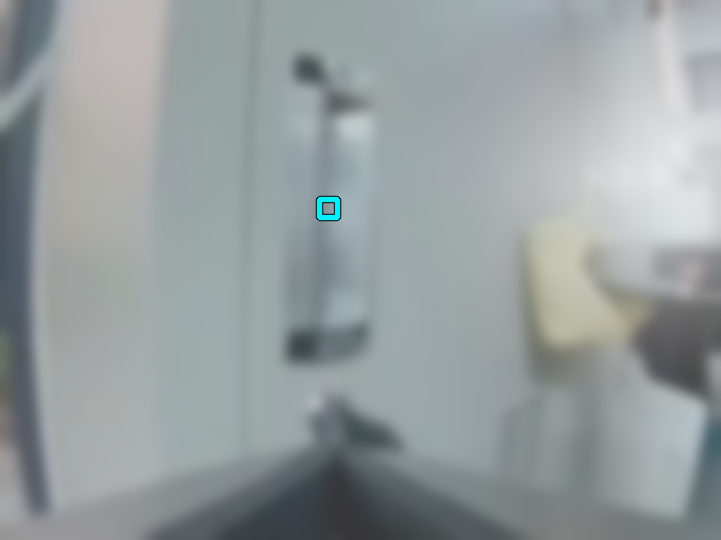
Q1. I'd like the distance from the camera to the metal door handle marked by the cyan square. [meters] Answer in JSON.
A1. {"estimate_m": 0.154}

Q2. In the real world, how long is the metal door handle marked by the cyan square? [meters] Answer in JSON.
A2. {"estimate_m": 0.109}

